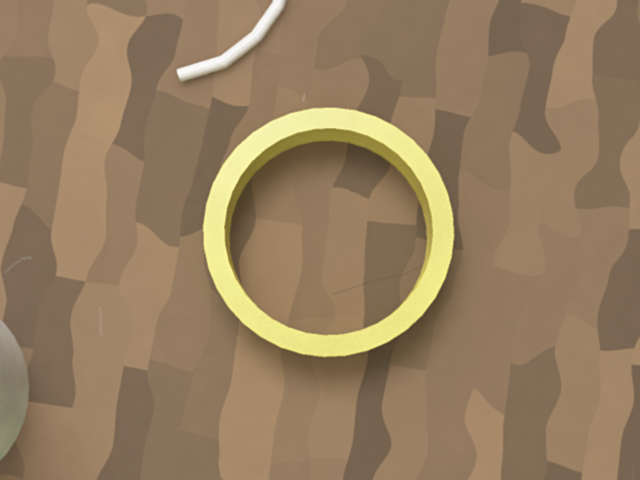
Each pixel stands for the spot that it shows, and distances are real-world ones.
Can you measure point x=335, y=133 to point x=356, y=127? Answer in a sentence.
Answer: The vector from point x=335, y=133 to point x=356, y=127 has a length of 1.2 centimeters.
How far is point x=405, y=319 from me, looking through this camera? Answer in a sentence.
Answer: In this image, the depth of point x=405, y=319 is roughly 41.3 centimeters.
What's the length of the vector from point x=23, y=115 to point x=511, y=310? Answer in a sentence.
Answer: A string stretched from point x=23, y=115 to point x=511, y=310 would measure 20.3 centimeters.
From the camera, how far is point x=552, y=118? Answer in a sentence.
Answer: Measured from the camera, point x=552, y=118 is 44.5 centimeters away.
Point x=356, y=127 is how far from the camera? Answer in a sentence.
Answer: The distance from the camera to point x=356, y=127 is 42.1 centimeters.
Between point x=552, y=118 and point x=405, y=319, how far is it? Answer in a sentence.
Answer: The straight-line distance between point x=405, y=319 and point x=552, y=118 is 10.2 centimeters.
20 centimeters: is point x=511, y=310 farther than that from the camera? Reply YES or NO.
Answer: YES
